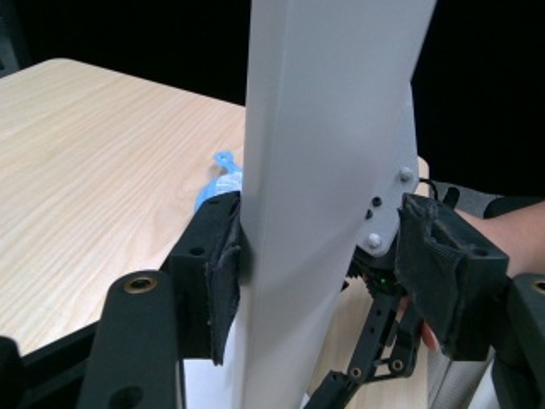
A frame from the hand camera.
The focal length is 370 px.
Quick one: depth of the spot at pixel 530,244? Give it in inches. It's roughly 10.2 in from the lens.
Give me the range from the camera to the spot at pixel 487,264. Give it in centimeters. It's 7.2 cm away.
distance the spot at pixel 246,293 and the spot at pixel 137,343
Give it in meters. It comes to 0.038 m.
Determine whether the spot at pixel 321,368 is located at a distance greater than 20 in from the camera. Nope
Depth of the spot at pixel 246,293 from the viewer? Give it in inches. Around 3.7 in.
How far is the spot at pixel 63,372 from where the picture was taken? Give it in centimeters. Around 6.7 cm.
